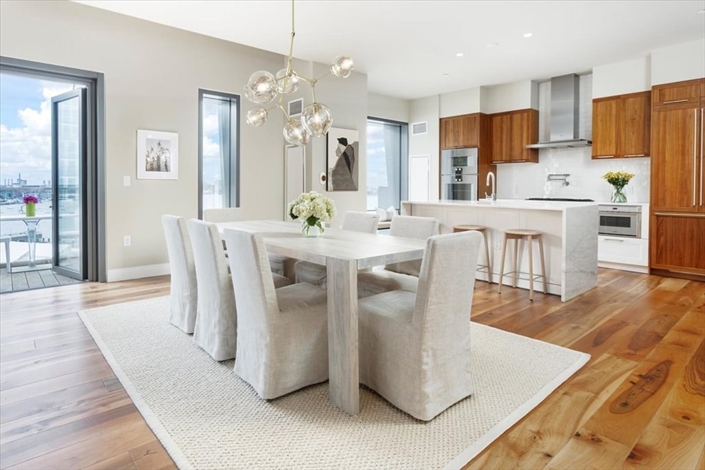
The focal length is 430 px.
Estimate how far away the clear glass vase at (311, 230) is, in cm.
298.2
